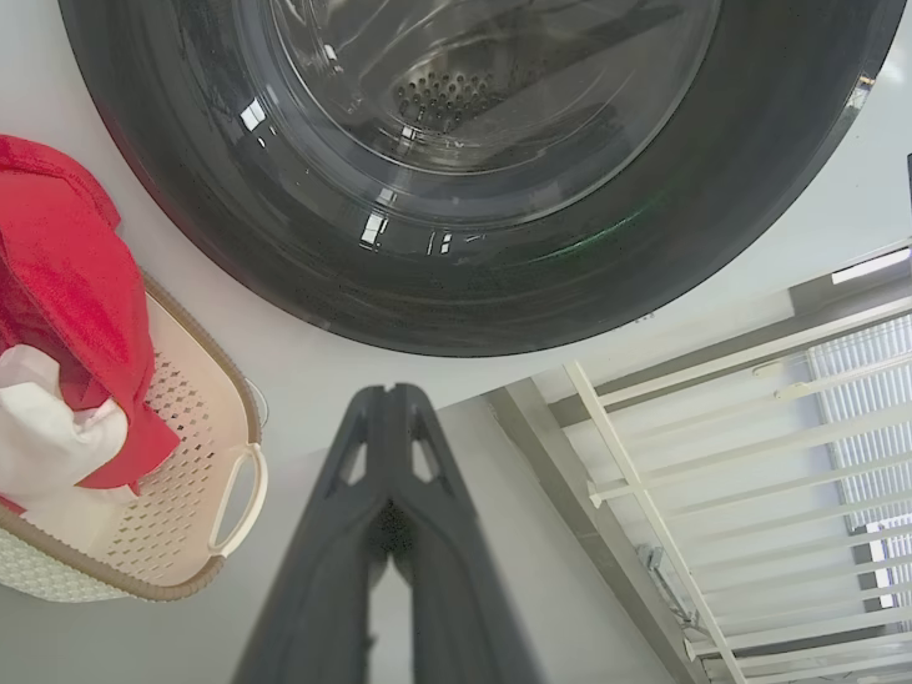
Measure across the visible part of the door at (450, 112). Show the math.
Actual size ≈ 47.8 cm
Endpoints: (99, 112), (858, 112)
Size in pixels = 858 - 99 = 759 px
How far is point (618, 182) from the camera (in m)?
0.42
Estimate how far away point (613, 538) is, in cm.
198.2
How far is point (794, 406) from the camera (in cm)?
169.9
